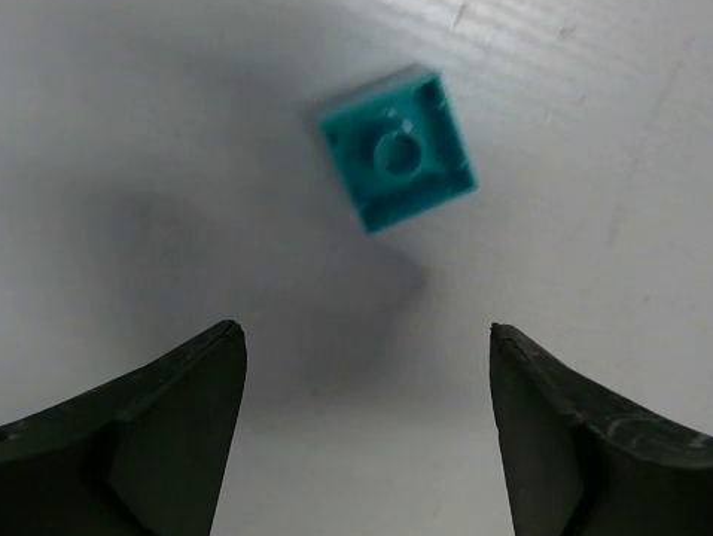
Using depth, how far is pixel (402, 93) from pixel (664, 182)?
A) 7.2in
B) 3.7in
B)
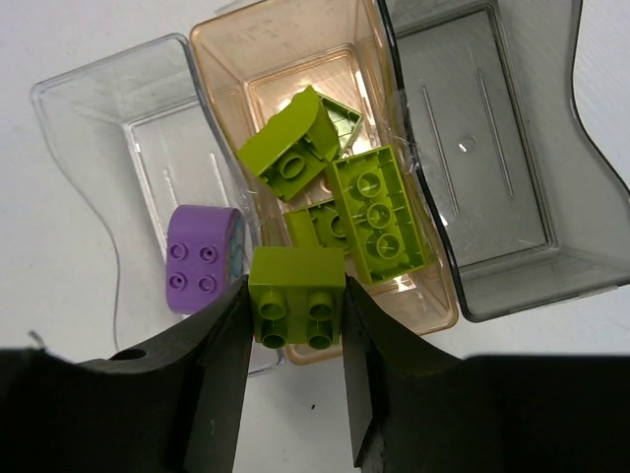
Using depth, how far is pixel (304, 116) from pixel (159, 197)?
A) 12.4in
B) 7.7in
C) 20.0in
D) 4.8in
D)
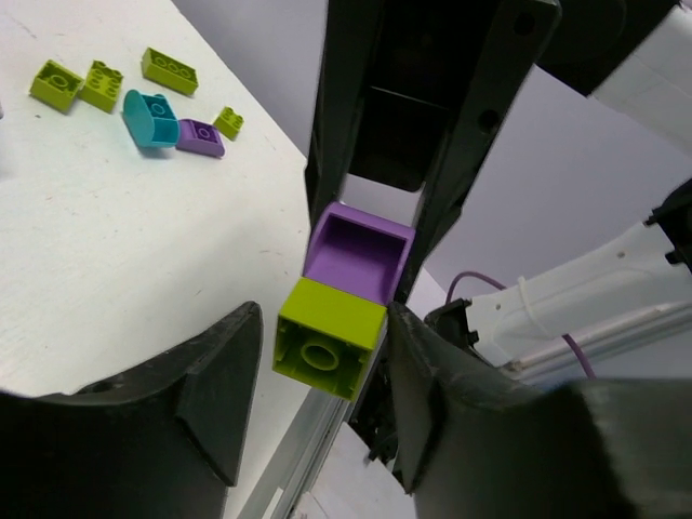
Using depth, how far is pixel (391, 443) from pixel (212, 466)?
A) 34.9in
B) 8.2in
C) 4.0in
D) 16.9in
D)
